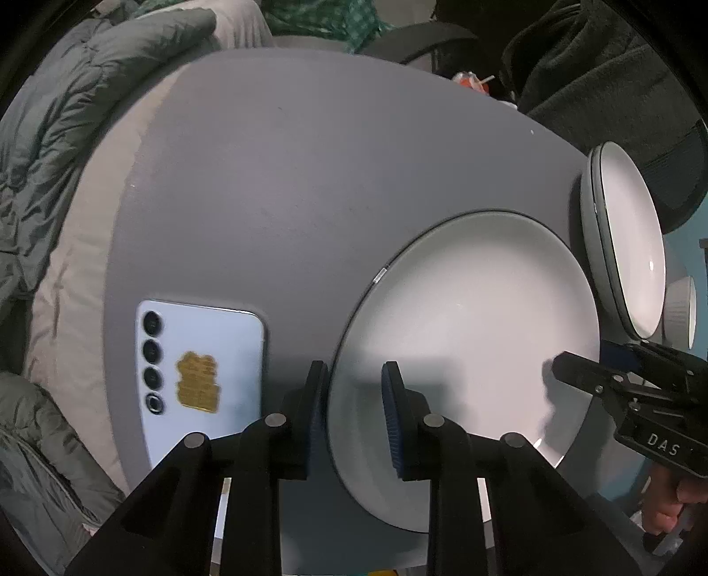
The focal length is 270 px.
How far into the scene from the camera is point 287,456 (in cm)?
6.5

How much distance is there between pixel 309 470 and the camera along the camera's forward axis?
65mm

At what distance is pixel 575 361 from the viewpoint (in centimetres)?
11.1

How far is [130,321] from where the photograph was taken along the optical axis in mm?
101

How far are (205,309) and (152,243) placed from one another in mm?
46

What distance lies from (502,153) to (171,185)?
0.193 meters

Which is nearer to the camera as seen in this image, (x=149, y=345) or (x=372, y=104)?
(x=149, y=345)

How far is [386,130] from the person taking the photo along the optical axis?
0.406 ft

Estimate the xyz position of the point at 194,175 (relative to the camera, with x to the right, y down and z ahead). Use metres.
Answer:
(-0.078, -0.061, 0.107)

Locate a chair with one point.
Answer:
[597,89]

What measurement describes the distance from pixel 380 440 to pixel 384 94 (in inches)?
7.20

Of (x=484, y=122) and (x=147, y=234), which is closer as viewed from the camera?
(x=147, y=234)

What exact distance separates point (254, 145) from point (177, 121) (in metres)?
0.056

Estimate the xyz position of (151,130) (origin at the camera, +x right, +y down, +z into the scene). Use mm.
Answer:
(-115, -97, 101)

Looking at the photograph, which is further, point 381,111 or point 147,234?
point 381,111

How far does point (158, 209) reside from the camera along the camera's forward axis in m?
0.104

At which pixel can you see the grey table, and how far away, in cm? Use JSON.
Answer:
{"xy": [288, 177], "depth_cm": 11.6}

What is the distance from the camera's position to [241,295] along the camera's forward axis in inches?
4.40

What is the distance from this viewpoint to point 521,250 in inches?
4.69

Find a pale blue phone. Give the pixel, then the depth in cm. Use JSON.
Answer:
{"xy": [199, 367], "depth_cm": 10.4}

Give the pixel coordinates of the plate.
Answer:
(628, 239)
